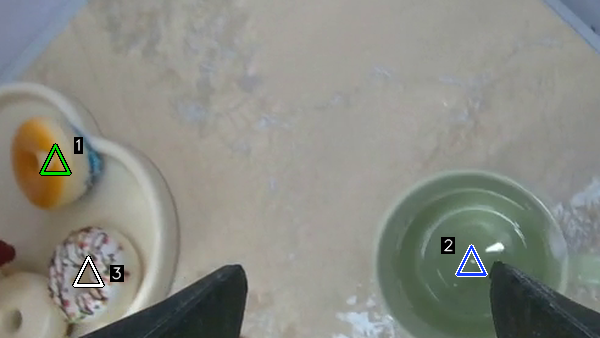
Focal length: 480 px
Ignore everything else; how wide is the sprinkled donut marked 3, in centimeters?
6.5

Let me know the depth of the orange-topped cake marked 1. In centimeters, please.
33.5

